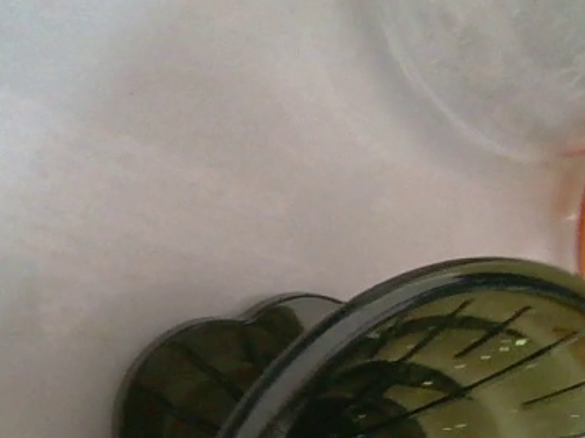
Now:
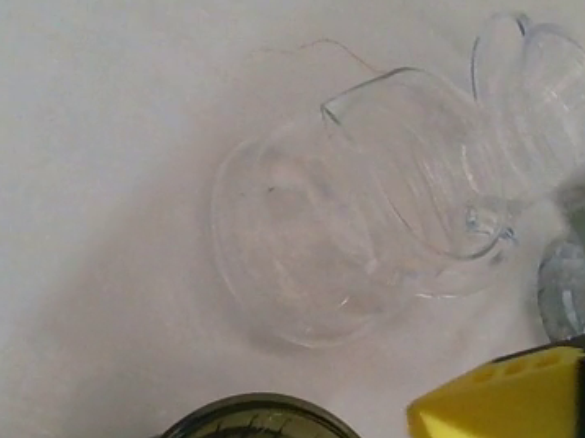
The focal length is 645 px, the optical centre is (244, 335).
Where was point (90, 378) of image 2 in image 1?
[175, 199]
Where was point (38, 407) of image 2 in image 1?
[94, 245]
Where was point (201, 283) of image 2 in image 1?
[353, 46]
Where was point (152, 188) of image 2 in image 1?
out of view
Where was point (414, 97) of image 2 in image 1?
out of view
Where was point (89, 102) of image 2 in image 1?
out of view
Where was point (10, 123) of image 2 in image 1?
out of view
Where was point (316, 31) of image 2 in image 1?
out of view
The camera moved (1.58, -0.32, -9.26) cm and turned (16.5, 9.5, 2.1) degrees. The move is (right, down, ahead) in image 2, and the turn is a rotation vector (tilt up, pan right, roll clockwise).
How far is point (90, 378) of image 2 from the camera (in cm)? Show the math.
Match in image 1: (175, 199)
Lens distortion: small
Without the rotation = (175, 199) rotated by (-16.5, -9.5, -2.1) degrees = (64, 391)
Parallax in x = 64 - 90 = -26 px
Pixels from centre = 64 - 244 = -180 px
Depth = (focal length * move right - pixels from centre * move ahead) / parallax = (645 * 1.58 - (-180) * (-9.26)) / (-26) = (1019.1 - 1666.8) / (-26) = -647.7 / (-26) = 24.9 cm
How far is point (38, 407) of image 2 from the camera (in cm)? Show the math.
Match in image 1: (94, 245)
Lens distortion: small
Without the rotation = (94, 245) rotated by (-16.5, -9.5, -2.1) degrees = (-26, 441)
Parallax in x = -26 - 38 = -64 px
Pixels from centre = -26 - 244 = -270 px
Depth = (focal length * move right - pixels from centre * move ahead) / parallax = (645 * 1.58 - (-270) * (-9.26)) / (-64) = (1019.1 - 2500.2) / (-64) = -1481.1 / (-64) = 23.1 cm
